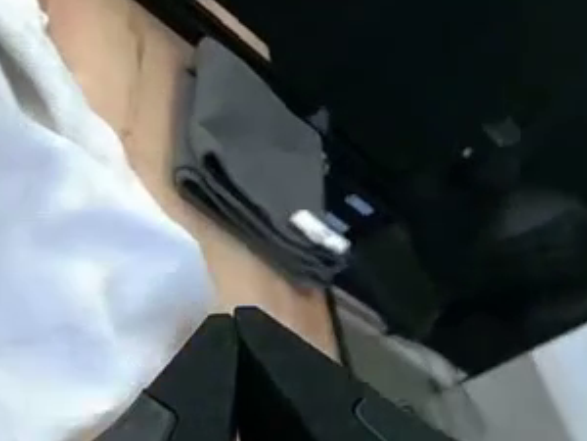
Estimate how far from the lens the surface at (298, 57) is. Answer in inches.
Around 30.0 in.
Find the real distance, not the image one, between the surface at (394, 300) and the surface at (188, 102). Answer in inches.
Around 30.2 in.
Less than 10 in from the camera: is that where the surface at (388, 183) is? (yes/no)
No.
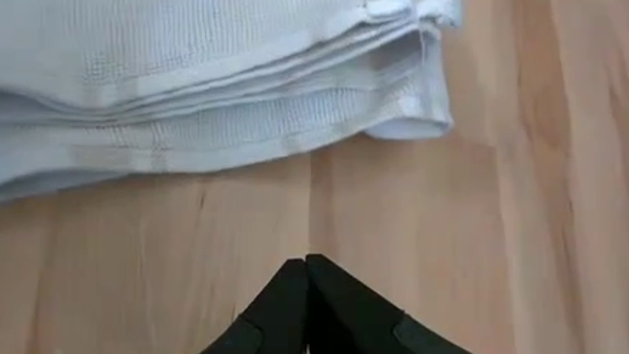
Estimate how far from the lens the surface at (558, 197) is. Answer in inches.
Around 8.5 in.
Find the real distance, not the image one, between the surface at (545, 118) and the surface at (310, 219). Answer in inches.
Around 5.2 in.
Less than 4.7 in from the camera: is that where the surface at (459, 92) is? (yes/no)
No.
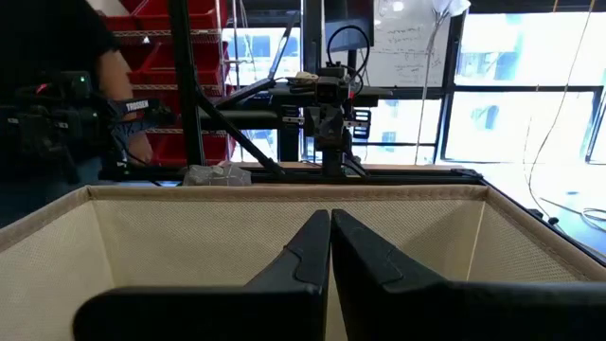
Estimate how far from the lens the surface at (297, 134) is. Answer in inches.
Around 45.1 in.
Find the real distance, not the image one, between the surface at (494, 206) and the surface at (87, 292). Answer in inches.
Around 11.6 in.
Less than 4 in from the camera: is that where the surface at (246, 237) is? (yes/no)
No.
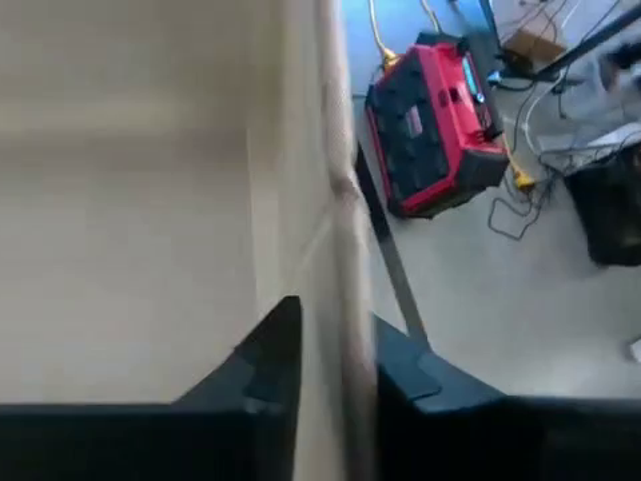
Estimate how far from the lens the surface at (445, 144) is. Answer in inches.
Around 47.1 in.
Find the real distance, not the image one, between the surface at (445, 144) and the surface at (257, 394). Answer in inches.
Around 48.0 in.
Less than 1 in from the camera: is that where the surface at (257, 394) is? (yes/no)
No.
